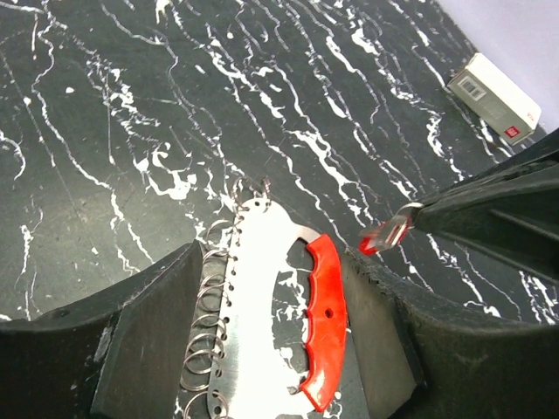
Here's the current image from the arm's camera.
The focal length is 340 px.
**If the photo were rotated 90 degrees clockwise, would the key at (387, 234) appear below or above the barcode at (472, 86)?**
above

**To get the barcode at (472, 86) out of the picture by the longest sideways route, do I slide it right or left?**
left

